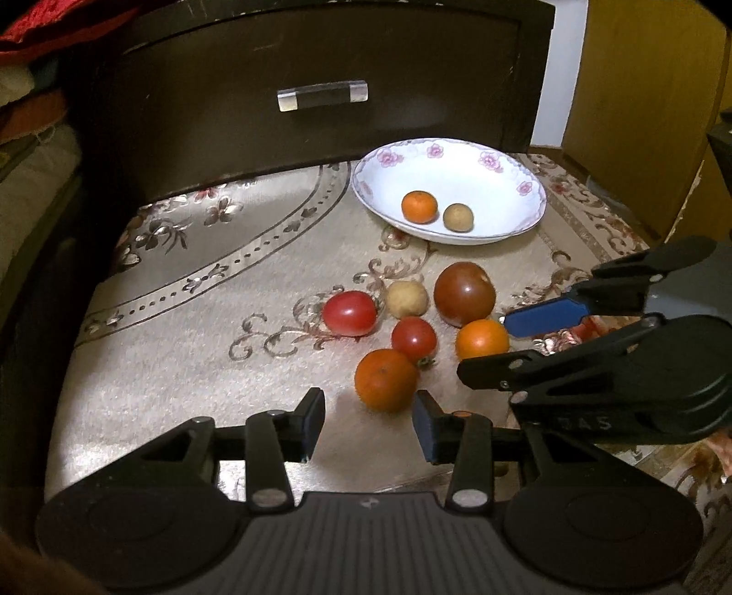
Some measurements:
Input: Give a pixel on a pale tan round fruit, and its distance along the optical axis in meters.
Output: (406, 299), 0.22 m
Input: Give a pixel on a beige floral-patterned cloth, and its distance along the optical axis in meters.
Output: (192, 366), 0.21 m
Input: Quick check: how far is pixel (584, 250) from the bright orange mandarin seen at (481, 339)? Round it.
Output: 0.18 m
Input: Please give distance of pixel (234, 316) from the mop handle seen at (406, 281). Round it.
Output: not found
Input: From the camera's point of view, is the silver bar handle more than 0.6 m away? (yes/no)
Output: no
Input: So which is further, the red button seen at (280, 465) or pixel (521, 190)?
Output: red button not found
